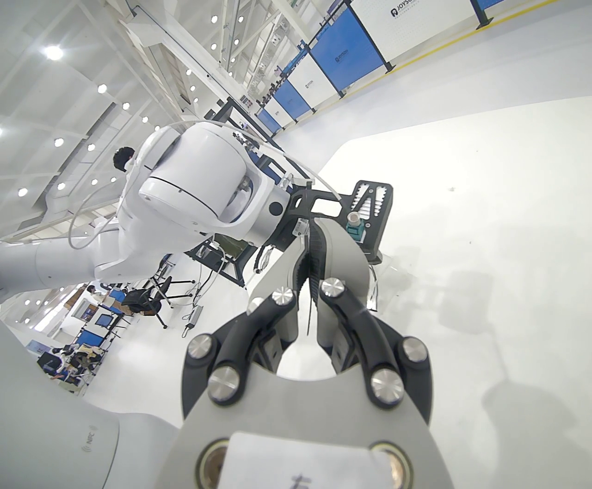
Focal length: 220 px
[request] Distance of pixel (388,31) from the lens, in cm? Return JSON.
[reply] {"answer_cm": 292.2}
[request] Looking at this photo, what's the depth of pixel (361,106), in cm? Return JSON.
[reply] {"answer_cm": 329.7}
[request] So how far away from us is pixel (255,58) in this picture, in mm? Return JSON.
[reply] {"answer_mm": 5134}
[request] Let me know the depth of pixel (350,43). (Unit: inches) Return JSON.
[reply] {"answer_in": 133.6}
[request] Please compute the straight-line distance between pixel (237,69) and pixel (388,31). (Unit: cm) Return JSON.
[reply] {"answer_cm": 406.2}
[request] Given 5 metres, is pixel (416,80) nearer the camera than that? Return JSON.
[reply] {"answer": true}
